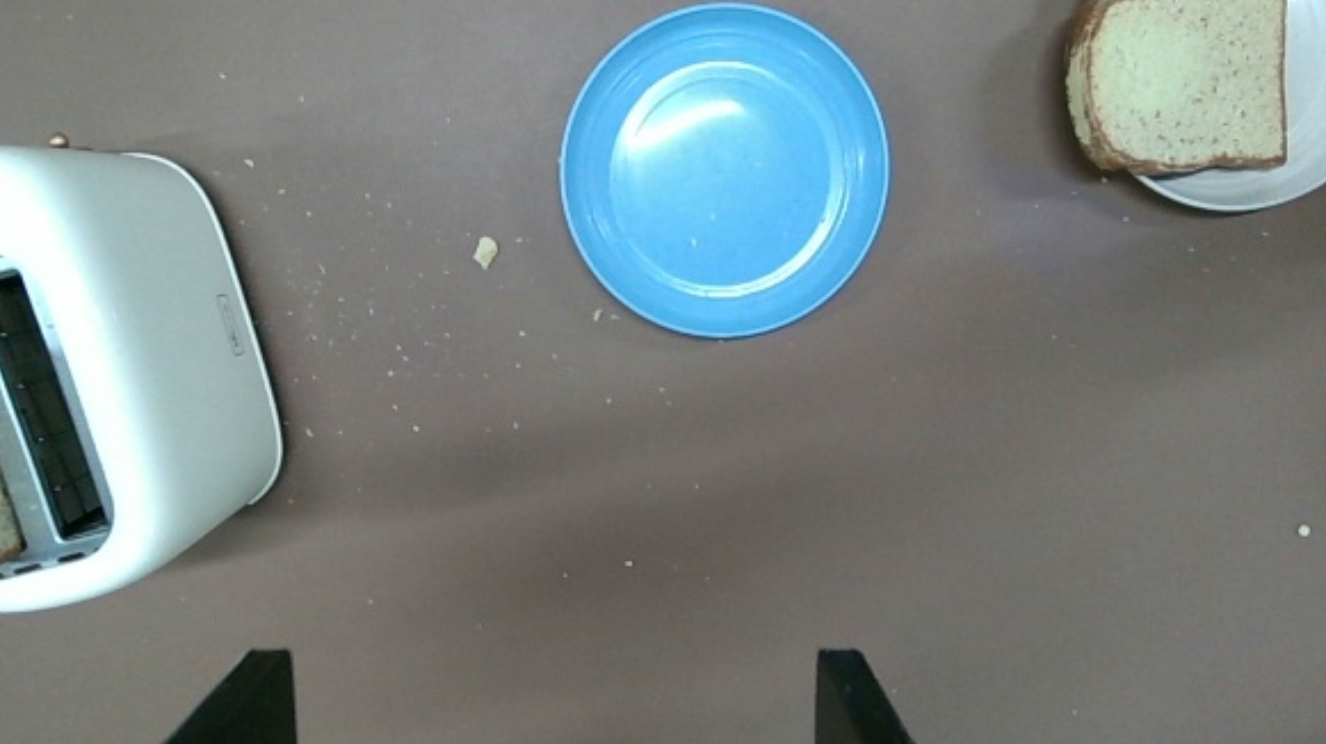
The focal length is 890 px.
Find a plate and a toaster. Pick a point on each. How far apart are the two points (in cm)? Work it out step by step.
Plate: at (726, 163), depth: about 54.4 cm
Toaster: at (76, 272), depth: about 40.4 cm
Difference across the image: about 32.6 cm
Depth difference = 54.4 - 40.4 = 14.0 cm
Total distance = sqrt(difference across the image^2 + depth difference^2) = sqrt(32.6^2 + 14.0^2) = 35.5 cm
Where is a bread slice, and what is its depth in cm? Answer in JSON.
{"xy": [1178, 62], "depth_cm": 51.2}
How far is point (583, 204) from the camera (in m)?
0.54
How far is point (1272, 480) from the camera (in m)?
0.58
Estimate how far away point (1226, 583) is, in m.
0.59
